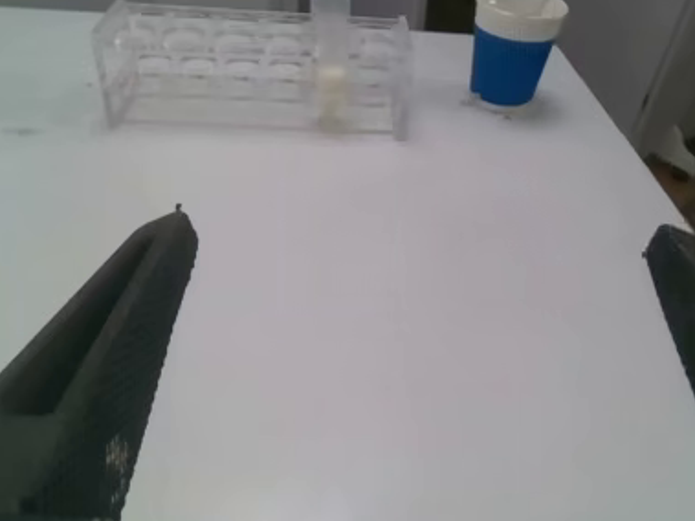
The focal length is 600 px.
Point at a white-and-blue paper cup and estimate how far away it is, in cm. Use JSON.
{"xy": [519, 17], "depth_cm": 47.3}
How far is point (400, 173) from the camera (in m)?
0.448
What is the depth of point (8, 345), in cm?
30.2
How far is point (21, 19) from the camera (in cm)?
60.8
